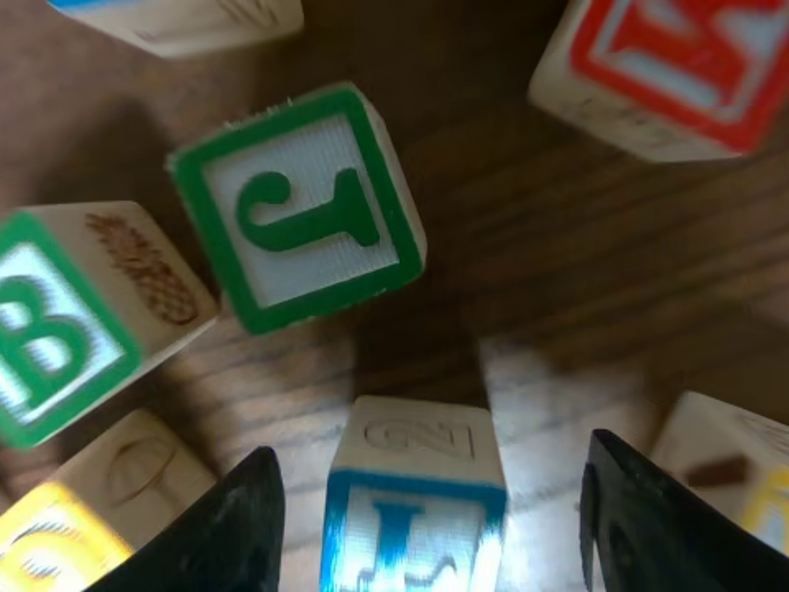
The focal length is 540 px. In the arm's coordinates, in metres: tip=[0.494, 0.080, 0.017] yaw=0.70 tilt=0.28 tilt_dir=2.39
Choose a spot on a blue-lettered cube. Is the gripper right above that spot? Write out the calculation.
Blue-lettered cube: pixel (416, 482)
Going straight down, the gripper lands at: (419, 489)
Gap right in the image: about 0.000 m
Gap up in the image: about 0.006 m
Image right, in the arm's axes = (cos(yaw), sin(yaw)) = (cos(0.70), sin(0.70)) = (0.765, 0.644)
Image up, in the arm's axes = (-sin(yaw), cos(yaw)) = (-0.644, 0.765)
Move = gap right * image right + gap up * image up = 0.000 * (0.765, 0.644) + 0.006 * (-0.644, 0.765) = (-0.004, 0.005) m
Goal = tip + move = (0.494, 0.080) + (-0.004, 0.005) = (0.490, 0.085) m
Length of the move = sqrt((-0.004)^2 + 0.005^2) = 0.006 m
Lined up (within 0.02 m)? 0.006 < 0.02, so yes
